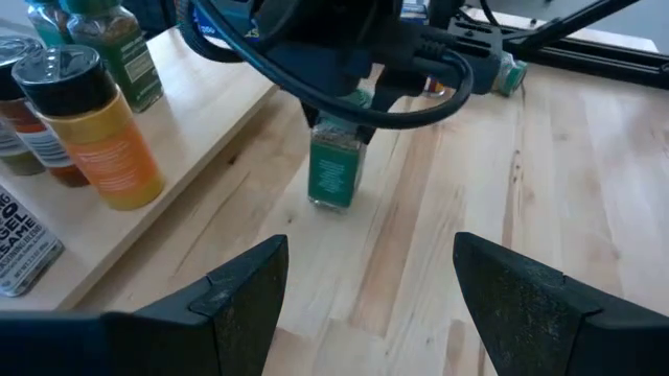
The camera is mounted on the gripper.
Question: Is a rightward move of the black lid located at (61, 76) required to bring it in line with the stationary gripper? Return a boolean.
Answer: true

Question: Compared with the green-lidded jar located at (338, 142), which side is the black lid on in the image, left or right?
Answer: left

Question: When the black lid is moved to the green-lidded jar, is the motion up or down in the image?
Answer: down

